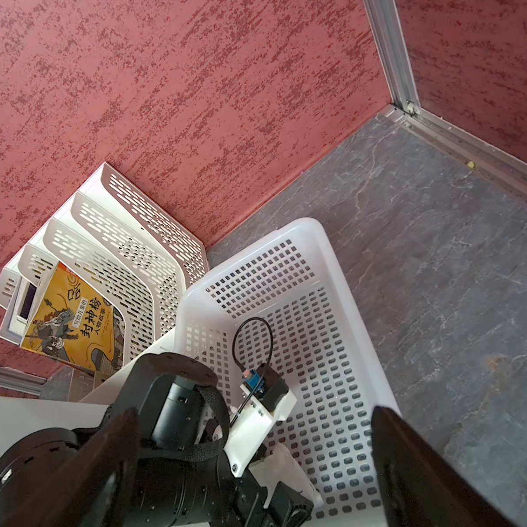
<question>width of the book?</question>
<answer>6.5 inches</answer>
